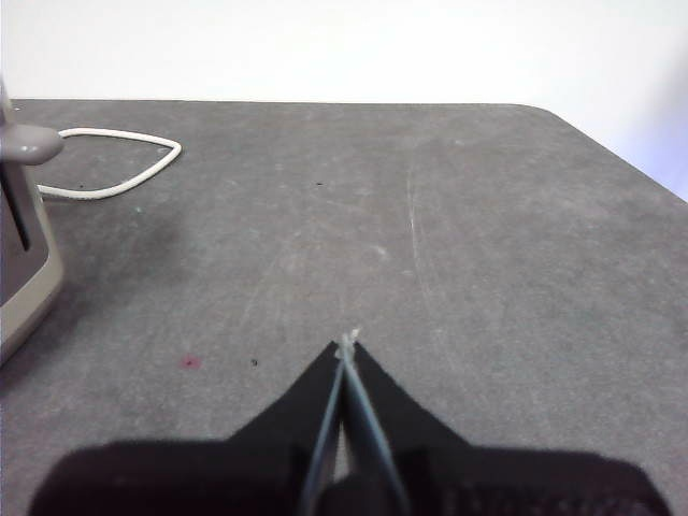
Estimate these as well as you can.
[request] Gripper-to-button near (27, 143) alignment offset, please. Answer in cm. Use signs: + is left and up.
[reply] [15.3, 3.9]
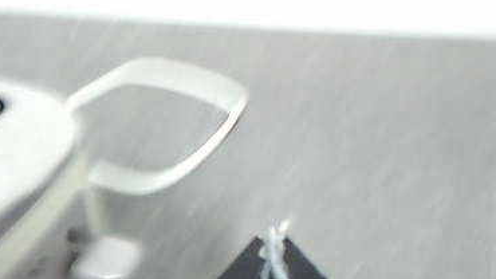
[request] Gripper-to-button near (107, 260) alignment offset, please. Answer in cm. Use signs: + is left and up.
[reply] [8.5, -9.5]
